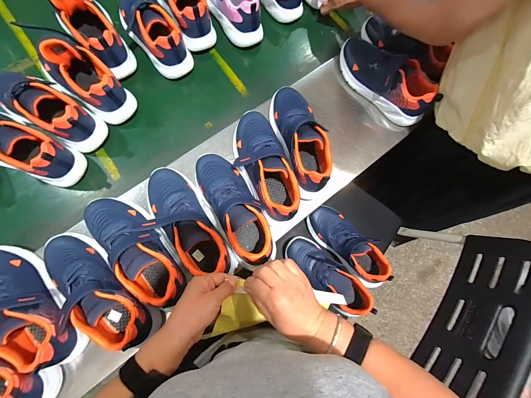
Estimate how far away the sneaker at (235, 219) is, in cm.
47.2
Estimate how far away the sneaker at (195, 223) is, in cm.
45.4
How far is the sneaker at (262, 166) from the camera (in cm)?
50.1
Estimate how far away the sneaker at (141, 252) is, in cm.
44.4
